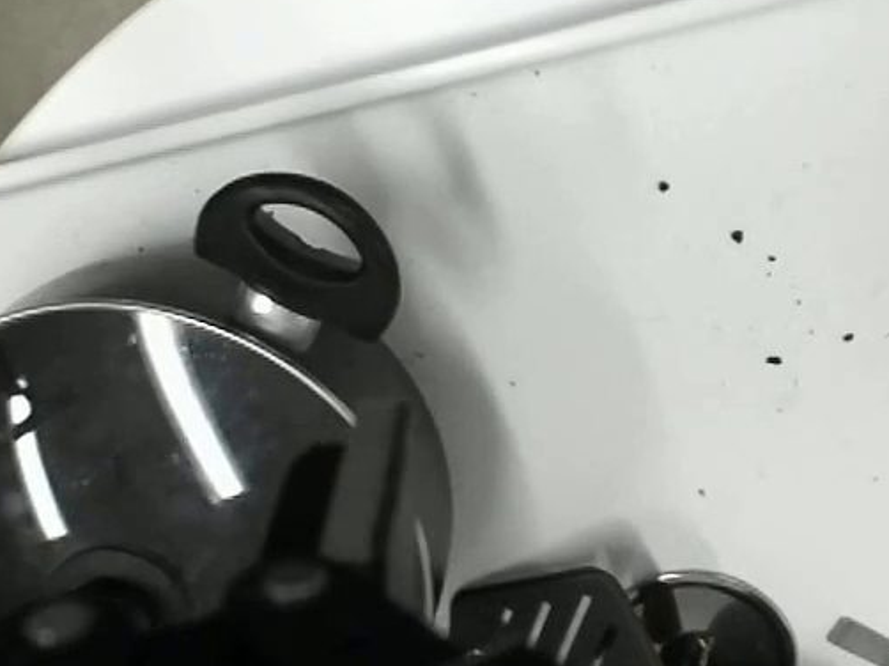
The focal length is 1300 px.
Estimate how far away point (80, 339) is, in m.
0.52
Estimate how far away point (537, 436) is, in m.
0.61
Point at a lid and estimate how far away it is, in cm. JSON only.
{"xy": [94, 461], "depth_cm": 53.3}
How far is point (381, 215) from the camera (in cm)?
59.1
